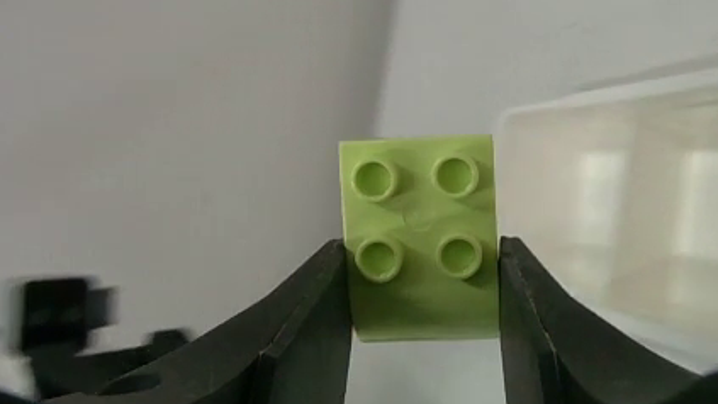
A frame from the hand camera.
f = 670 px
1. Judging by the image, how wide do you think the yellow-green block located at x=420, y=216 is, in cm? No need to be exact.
3 cm
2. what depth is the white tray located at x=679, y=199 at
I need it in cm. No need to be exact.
31 cm
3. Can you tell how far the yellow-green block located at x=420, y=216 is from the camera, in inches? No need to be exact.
5 in
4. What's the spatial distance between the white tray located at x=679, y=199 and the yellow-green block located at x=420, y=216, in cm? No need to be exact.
21 cm
